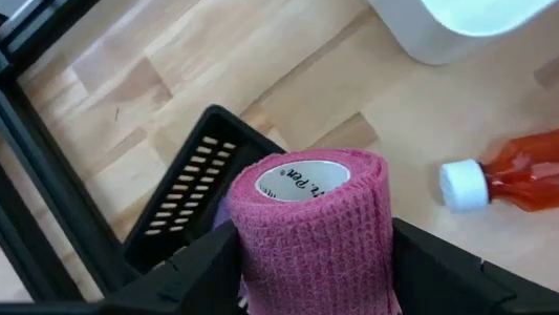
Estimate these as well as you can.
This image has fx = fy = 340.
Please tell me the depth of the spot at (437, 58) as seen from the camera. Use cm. The depth is 19.8 centimetres.
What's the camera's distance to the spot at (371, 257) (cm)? About 8.6 centimetres from the camera.
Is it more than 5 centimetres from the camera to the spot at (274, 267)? Yes.
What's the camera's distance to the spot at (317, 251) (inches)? Estimated at 3.2 inches.
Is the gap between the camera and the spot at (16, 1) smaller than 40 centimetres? Yes.
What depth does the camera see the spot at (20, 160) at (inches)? The camera is 10.2 inches from the spot at (20, 160).
